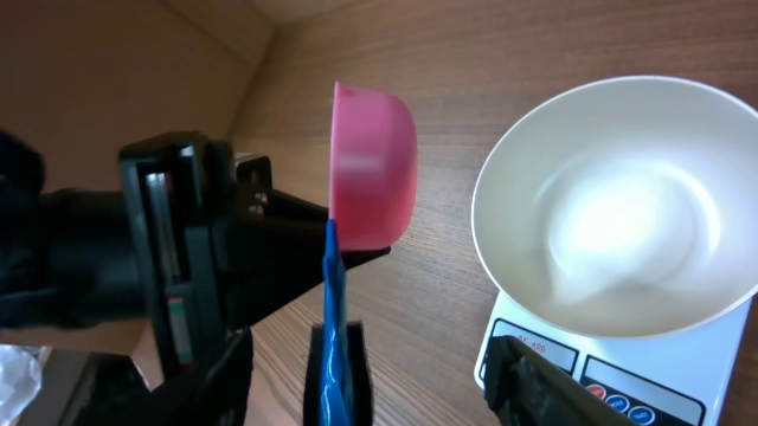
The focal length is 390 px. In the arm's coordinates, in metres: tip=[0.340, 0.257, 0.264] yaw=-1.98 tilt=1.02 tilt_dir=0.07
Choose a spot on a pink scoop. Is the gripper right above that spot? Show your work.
Pink scoop: at (374, 154)
Spot straight below the gripper: (374, 353)
Gap right in the picture ≈ -0.008 m
Gap up in the picture ≈ 0.067 m
Picture right, in the arm's axes = (cos(yaw), sin(yaw)) = (cos(-1.98), sin(-1.98)) = (-0.398, -0.917)
Picture up, in the arm's axes = (-sin(yaw), cos(yaw)) = (0.917, -0.398)
Move = gap right * picture right + gap up * picture up = -0.008 * (-0.398, -0.917) + 0.067 * (0.917, -0.398) = (0.065, -0.019) m
Target = tip + move = (0.340, 0.257) + (0.065, -0.019) = (0.405, 0.238) m
Length of the move = sqrt(0.065^2 + (-0.019)^2) = 0.068 m
Lined up (within 0.02 m)? 0.068 >= 0.02, so no
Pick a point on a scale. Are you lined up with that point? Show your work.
Scale: at (659, 376)
Spot straight below the gripper: (374, 353)
Gap right in the picture ≈ 0.047 m
Gap up in the picture ≈ 0.000 m
Picture right, in the arm's axes = (cos(yaw), sin(yaw)) = (cos(-1.98), sin(-1.98)) = (-0.398, -0.917)
Picture up, in the arm's axes = (-sin(yaw), cos(yaw)) = (0.917, -0.398)
Move = gap right * picture right + gap up * picture up = 0.047 * (-0.398, -0.917) + 0.000 * (0.917, -0.398) = (-0.019, -0.043) m
Target = tip + move = (0.340, 0.257) + (-0.019, -0.043) = (0.321, 0.214) m
Length of the move = sqrt((-0.019)^2 + (-0.043)^2) = 0.047 m
Lined up (within 0.02 m)? 0.047 >= 0.02, so no
